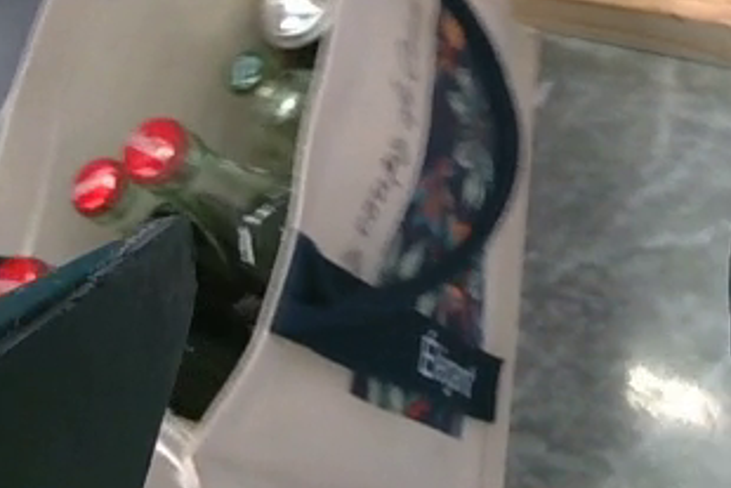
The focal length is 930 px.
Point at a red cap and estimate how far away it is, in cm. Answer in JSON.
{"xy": [159, 144], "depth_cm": 34.5}
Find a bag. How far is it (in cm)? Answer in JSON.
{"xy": [359, 420], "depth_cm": 39.7}
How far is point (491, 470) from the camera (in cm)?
52.4
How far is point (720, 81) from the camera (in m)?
0.59
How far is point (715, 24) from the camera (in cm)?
55.8
